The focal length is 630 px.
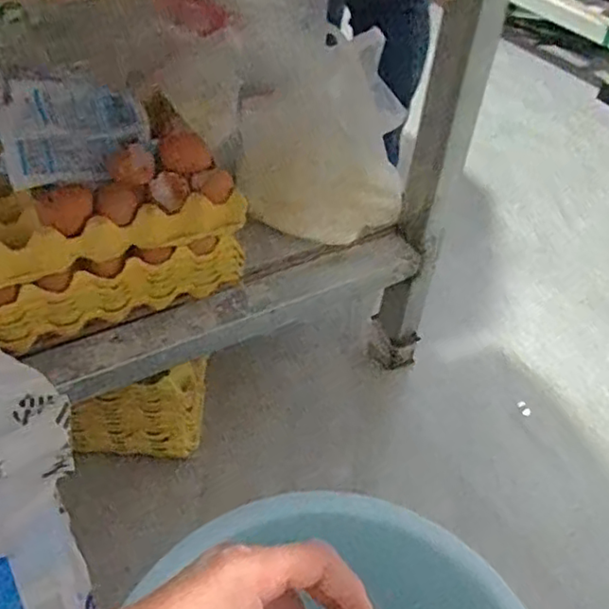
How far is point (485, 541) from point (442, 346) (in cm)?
31.8

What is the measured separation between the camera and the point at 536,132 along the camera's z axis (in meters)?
1.62

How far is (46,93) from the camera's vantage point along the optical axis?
2.133ft

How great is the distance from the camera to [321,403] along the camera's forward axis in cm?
99.1

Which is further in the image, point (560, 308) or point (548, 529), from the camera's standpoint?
point (560, 308)

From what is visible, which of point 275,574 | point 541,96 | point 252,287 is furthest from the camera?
point 541,96

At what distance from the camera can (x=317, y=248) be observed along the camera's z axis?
0.83m

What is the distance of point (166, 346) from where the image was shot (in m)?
0.71

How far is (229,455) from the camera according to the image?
98.3 centimetres

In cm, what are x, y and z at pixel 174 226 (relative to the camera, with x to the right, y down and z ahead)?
(-13.3, -8.0, 64.6)

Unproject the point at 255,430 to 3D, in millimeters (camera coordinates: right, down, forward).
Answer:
(-76, 197, 986)

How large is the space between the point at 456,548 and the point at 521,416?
51.5 centimetres

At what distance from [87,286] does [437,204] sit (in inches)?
16.74

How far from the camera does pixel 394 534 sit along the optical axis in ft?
1.66

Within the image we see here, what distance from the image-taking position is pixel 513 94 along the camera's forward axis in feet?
5.62

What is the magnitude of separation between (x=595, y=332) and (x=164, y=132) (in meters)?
0.81

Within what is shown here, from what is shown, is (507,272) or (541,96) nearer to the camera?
(507,272)

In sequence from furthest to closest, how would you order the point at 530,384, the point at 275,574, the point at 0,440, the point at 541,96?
the point at 541,96
the point at 530,384
the point at 0,440
the point at 275,574

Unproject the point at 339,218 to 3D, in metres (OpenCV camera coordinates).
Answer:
(0.046, -0.113, 0.837)

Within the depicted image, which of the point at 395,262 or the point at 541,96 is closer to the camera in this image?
the point at 395,262

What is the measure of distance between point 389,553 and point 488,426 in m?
0.52

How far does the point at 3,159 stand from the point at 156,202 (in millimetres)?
155

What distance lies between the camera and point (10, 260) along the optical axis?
1.927 feet
